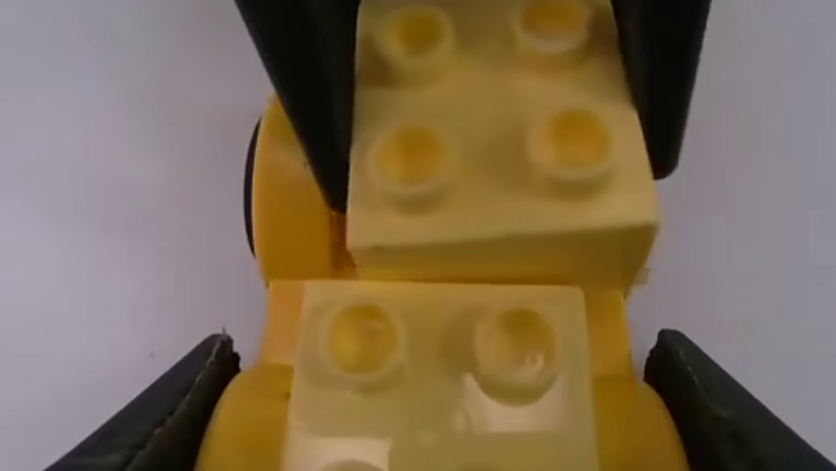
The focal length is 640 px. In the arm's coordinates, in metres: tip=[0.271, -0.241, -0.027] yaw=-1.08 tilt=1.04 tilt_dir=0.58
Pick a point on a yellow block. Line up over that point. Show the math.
Yellow block: pixel (495, 92)
Where the gripper would land: (428, 374)
Gap right in the picture ≈ 0.014 m
Gap up in the picture ≈ 0.022 m
Picture right, in the arm's axes = (cos(yaw), sin(yaw)) = (cos(-1.08), sin(-1.08)) = (0.471, -0.882)
Picture up, in the arm's axes = (-sin(yaw), cos(yaw)) = (0.882, 0.471)
Move = gap right × picture right + gap up × picture up = 0.014 × (0.471, -0.882) + 0.022 × (0.882, 0.471) = (0.026, -0.002) m
New position = tip + move = (0.271, -0.241) + (0.026, -0.002) = (0.297, -0.243) m
Length of the move = √(0.026² + (-0.002)²) = 0.026 m
Lined up to begin with (within 0.02 m)? 0.026 ≥ 0.02, so no
